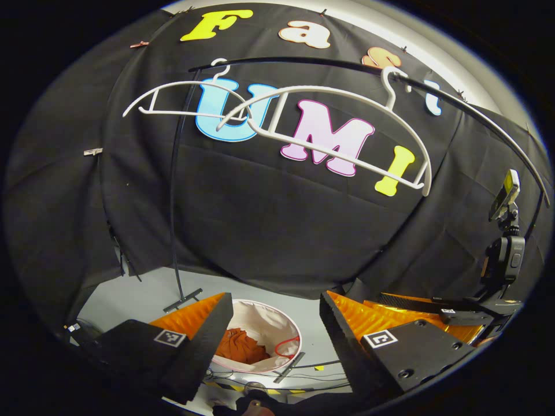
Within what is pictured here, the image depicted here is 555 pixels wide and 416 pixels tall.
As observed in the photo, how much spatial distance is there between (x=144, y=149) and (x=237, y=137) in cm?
40.3

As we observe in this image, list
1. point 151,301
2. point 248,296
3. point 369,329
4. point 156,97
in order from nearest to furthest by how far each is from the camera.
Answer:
point 369,329 → point 156,97 → point 151,301 → point 248,296

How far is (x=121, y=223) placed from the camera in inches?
24.04

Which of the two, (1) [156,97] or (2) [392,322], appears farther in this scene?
(1) [156,97]

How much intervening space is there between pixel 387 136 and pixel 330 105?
0.843 ft

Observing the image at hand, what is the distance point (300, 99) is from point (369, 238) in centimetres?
73.6

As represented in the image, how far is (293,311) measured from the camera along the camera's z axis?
0.84 m

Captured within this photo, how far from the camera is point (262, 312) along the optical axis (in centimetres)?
57.4

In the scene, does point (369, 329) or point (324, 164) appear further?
point (324, 164)

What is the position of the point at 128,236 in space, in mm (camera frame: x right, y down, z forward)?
(-696, 147, 648)

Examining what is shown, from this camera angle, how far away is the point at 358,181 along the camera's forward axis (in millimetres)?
662

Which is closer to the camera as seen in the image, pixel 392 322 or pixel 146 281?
pixel 392 322

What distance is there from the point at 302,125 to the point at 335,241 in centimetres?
56.8

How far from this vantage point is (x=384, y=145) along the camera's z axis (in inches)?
23.15

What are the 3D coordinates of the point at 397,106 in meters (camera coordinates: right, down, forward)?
(0.475, -0.461, 0.511)

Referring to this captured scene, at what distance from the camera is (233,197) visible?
68.2 cm

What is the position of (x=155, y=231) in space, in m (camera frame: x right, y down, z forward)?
(-0.578, 0.123, 0.735)

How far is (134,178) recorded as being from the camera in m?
0.61

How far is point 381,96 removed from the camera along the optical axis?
49.3 cm

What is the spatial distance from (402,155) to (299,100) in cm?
47.5

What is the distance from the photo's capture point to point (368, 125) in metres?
0.56

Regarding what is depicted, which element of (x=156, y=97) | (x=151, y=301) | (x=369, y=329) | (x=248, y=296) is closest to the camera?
(x=369, y=329)

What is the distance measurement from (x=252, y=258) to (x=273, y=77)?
0.86m
